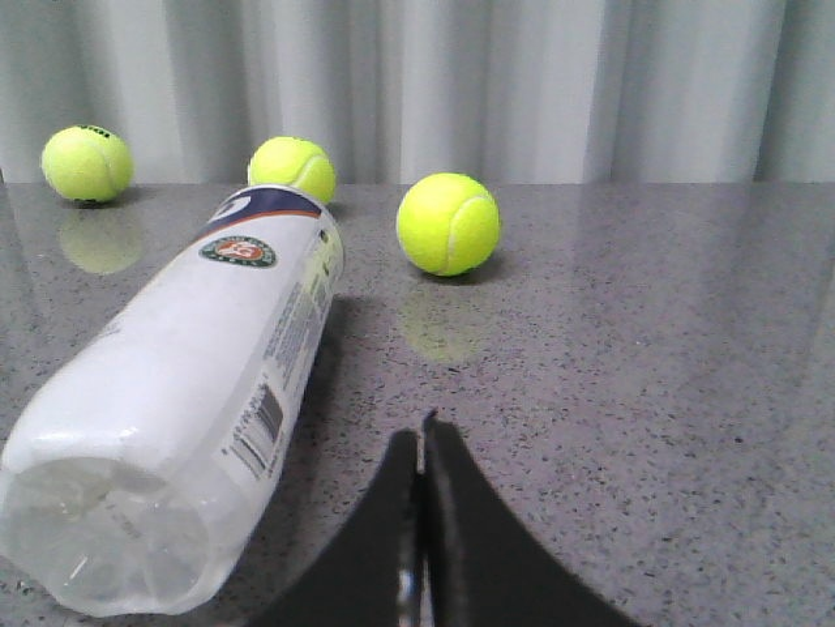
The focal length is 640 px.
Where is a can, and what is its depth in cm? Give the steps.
Position in the image: (197, 393)
Endpoints: (89, 343), (287, 449)
Size in pixels = sqrt((287 - 89)^2 + (449 - 343)^2) = 225 px
Actual size: about 6.7 cm
Depth = focal length * actual size / size in pixels = 640 * 6.7 / 225 = 19.1 cm
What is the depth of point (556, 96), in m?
0.624
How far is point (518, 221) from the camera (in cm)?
55.4
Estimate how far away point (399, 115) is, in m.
0.638
